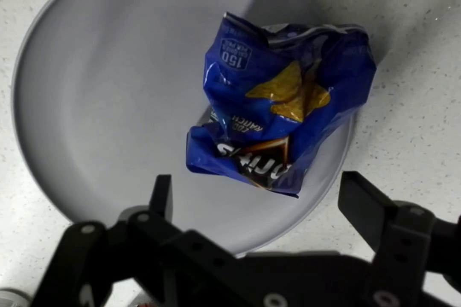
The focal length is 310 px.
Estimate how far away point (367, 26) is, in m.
0.226
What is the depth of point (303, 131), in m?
0.206
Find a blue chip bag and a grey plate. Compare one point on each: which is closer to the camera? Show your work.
Blue chip bag: pixel (290, 71), depth ≈ 17.4 cm
Grey plate: pixel (110, 102), depth ≈ 25.0 cm
Depths: 17.4 < 25.0
Answer: blue chip bag
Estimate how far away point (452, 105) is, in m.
0.252
